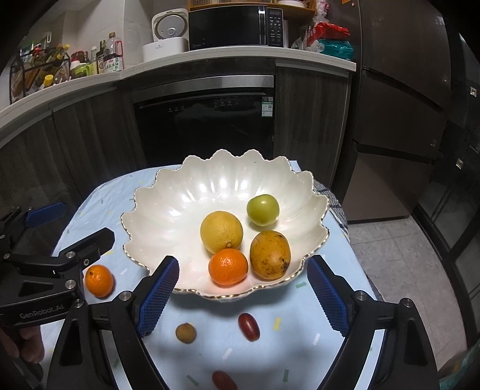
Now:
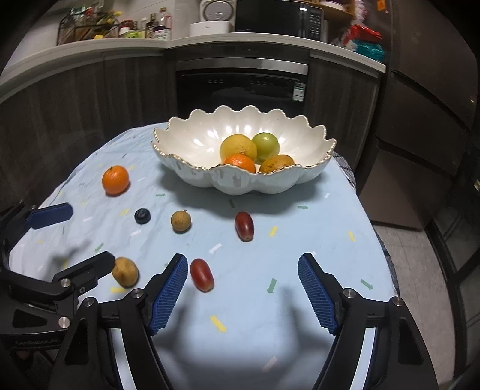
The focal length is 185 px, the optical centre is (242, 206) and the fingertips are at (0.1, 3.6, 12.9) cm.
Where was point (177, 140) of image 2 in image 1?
[148, 218]
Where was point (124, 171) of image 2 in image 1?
[105, 271]
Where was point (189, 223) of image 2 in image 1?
[195, 334]
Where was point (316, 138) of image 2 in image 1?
[302, 187]
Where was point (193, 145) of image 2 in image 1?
[167, 217]
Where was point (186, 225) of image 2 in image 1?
[192, 337]
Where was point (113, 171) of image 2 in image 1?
[94, 275]
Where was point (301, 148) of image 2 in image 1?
[286, 198]
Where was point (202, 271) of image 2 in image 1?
[224, 381]
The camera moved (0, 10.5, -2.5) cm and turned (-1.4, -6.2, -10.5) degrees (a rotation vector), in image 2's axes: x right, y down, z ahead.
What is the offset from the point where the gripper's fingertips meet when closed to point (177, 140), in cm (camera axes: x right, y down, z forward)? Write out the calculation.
Match in image 1: (148, 218)
Lens distortion: too large to triangulate
Depth ~ 29.9 cm
Right of the camera ~ -11.7 cm
Down from the camera ~ -11.7 cm
From the fingertips = (right, down, depth) - fingertips = (-11.7, -11.7, 29.9) - (0.1, 3.6, 12.9) = (-11.8, -15.3, 17.0) cm
Is that point where the fingertips would close? no
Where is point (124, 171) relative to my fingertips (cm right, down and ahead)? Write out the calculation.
Match in image 1: (105, 271)
Lens distortion: too large to triangulate
Depth ~ 23.5 cm
Right of the camera ~ -17.9 cm
Down from the camera ~ -5.2 cm
From the fingertips = (right, down, depth) - fingertips = (-17.9, -5.2, 23.5) - (0.1, 3.6, 12.9) = (-18.0, -8.8, 10.6) cm
Is that point where the fingertips would close? no
